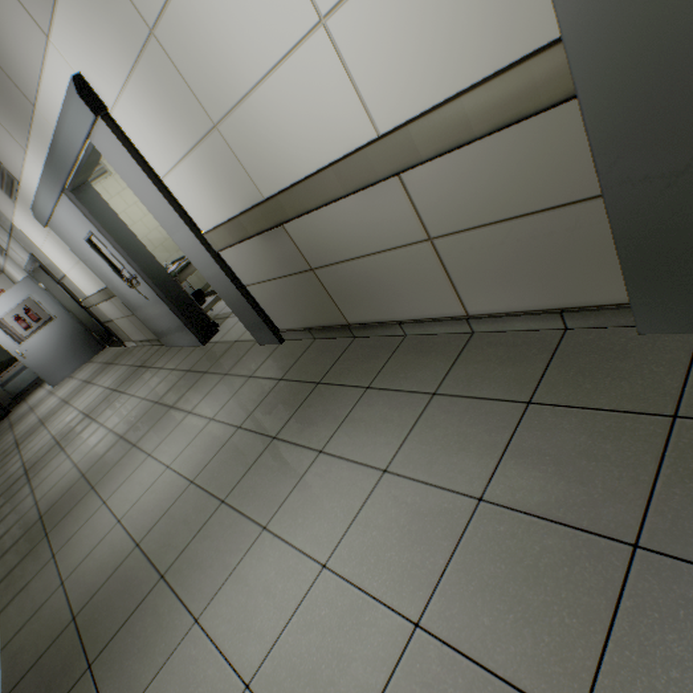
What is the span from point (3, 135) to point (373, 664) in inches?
224

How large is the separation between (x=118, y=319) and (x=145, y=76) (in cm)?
550

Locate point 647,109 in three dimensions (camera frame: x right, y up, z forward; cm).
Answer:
(87, 68, 132)

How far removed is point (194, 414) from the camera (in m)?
3.78

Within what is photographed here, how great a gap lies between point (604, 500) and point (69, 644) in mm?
2786

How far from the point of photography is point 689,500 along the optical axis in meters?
1.24

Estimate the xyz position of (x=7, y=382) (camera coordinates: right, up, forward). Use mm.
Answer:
(-8791, -950, 10641)

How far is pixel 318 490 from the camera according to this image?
6.92ft

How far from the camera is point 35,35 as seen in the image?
2886mm

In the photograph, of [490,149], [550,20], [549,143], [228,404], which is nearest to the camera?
[550,20]

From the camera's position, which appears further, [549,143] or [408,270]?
[408,270]

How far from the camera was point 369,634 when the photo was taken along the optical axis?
1.41 metres

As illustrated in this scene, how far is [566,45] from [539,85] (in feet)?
0.44

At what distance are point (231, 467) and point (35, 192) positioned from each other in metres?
4.56

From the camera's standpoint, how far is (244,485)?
8.18ft

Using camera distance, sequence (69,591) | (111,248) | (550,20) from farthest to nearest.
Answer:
(111,248)
(69,591)
(550,20)

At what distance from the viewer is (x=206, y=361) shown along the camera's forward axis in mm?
4780

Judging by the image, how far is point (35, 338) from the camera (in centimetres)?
891

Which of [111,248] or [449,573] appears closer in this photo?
[449,573]

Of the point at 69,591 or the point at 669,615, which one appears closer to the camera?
the point at 669,615

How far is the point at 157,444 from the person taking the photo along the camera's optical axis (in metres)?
3.70

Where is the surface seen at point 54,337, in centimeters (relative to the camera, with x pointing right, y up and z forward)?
(-634, 18, 903)

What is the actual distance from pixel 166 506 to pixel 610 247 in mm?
2907
